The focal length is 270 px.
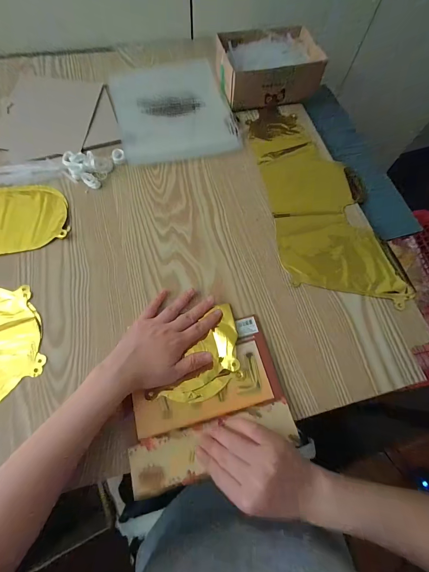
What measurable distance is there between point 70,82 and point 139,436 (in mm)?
673

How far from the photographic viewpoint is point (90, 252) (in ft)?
1.325

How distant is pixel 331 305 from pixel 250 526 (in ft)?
0.965

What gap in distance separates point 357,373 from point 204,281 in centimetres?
24.0

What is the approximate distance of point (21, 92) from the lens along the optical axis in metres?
0.523

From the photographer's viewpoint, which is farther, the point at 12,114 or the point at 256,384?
the point at 12,114

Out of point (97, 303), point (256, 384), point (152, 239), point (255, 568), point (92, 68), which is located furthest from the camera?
point (92, 68)

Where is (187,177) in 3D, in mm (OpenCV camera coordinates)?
(-47, -190, 467)

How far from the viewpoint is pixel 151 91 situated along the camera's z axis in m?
0.529

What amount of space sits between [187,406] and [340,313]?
0.246 metres

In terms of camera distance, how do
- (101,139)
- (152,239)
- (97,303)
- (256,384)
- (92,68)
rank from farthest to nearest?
1. (92,68)
2. (101,139)
3. (152,239)
4. (97,303)
5. (256,384)

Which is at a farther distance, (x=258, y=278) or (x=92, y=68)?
(x=92, y=68)

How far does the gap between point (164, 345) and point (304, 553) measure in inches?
9.58

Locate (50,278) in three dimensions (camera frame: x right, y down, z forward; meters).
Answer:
(-0.239, -0.011, 0.388)

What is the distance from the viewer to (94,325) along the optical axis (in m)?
0.363

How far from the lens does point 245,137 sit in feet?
1.657

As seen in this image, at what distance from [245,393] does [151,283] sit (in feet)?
0.650

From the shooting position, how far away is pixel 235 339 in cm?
35.0

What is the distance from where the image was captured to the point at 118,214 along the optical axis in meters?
0.432

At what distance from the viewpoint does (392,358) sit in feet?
1.174

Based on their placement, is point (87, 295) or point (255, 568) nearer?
point (255, 568)

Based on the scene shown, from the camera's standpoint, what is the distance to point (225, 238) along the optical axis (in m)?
0.423

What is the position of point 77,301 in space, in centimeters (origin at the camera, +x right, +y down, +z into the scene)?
(-19.3, 2.1, 37.5)
